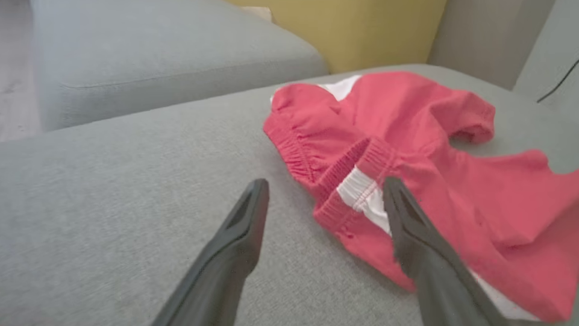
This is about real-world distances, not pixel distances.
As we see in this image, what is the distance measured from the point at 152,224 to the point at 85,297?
0.172 ft

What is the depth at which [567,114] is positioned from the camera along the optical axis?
0.800 metres

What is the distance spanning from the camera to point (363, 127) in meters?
0.256

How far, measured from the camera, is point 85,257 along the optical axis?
0.592ft

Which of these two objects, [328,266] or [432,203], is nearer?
[432,203]

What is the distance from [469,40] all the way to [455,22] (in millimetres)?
65

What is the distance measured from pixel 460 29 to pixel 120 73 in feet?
2.667

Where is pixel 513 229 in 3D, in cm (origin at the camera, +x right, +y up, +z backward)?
(16.0, -4.8, -19.2)

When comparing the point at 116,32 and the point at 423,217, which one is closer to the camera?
the point at 423,217

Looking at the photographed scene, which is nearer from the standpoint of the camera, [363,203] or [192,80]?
[363,203]

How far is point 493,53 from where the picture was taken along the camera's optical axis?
0.704 meters

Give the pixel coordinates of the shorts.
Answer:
(450, 185)

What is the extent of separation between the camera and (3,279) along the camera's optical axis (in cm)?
16.9

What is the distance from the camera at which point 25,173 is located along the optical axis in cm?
24.6

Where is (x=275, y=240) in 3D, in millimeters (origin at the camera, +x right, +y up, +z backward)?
(-9, -50, -194)

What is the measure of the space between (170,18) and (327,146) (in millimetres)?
636

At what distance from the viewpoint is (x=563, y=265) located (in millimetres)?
177

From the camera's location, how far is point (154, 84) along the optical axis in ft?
1.716
